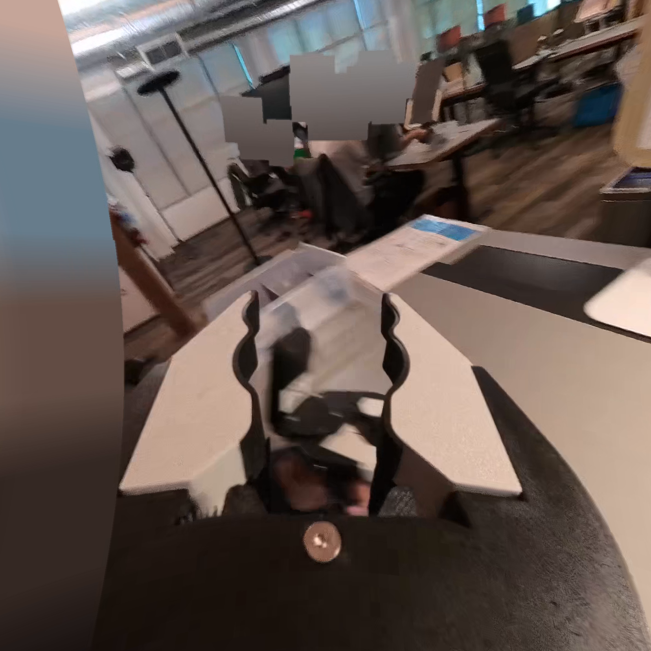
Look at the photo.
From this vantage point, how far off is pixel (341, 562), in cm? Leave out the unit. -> 5
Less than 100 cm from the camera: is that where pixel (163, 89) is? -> no
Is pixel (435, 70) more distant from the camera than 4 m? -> no
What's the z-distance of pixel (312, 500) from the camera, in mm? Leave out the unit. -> 315
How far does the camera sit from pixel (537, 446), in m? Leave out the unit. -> 0.07
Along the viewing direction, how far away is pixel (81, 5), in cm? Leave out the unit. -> 317
